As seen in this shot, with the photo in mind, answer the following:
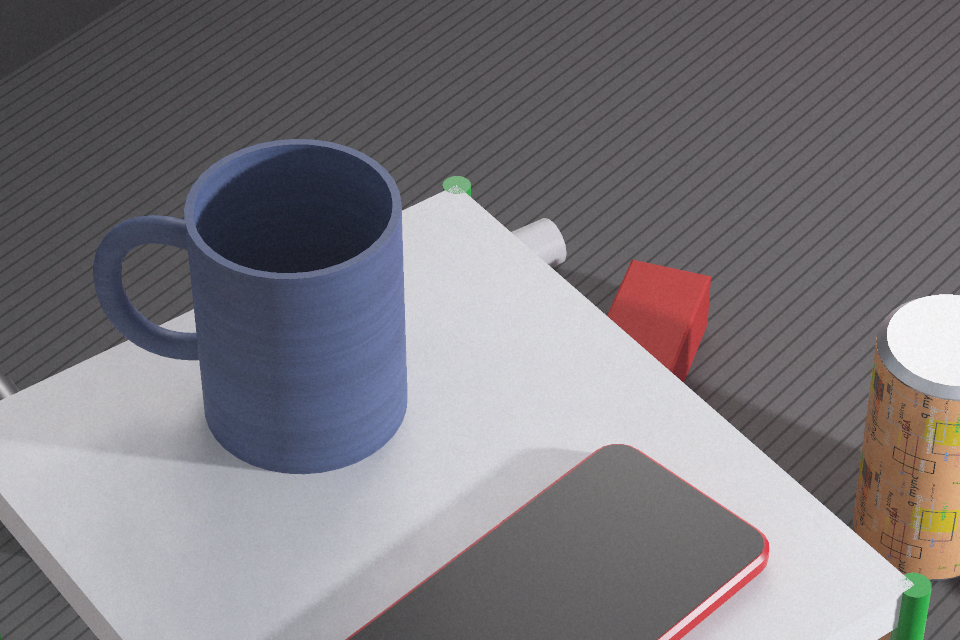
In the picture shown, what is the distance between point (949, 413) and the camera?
1137mm

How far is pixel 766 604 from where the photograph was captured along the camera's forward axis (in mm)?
897

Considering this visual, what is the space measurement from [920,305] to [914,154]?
0.936 feet

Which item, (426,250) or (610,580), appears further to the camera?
(426,250)

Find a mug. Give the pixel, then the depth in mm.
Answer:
(284, 334), 897 mm

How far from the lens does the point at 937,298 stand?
1172 millimetres

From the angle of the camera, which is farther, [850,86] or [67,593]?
[850,86]

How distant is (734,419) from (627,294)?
80 millimetres

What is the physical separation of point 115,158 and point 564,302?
0.49 metres

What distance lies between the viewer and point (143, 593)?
90.2 centimetres

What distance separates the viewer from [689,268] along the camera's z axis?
1.37 m

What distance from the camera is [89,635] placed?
46.92 inches

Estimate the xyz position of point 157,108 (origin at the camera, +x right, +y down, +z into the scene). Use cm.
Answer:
(-17.7, -11.6, 147.1)

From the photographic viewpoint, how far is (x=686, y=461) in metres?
0.95

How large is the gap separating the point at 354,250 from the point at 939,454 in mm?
323

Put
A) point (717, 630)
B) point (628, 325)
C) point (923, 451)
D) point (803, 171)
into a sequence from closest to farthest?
point (717, 630), point (923, 451), point (628, 325), point (803, 171)

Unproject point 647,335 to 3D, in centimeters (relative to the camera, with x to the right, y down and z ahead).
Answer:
(8.0, 0.7, 128.3)

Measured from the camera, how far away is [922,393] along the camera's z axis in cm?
113.5
